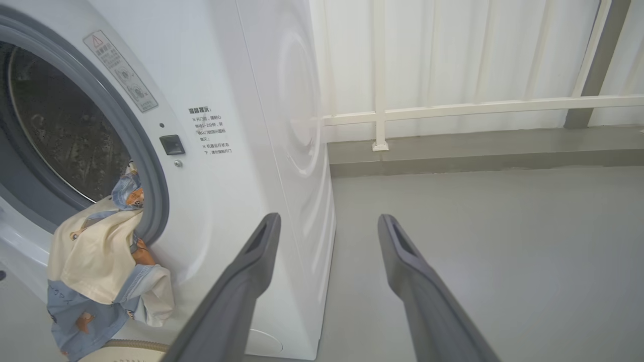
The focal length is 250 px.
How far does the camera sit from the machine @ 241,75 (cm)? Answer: 22 centimeters
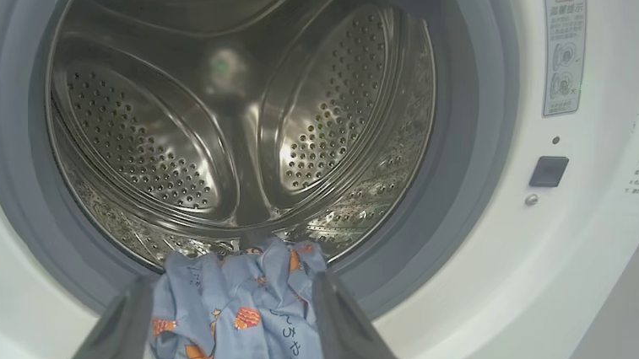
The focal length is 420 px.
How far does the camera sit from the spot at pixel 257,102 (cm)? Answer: 56 centimeters
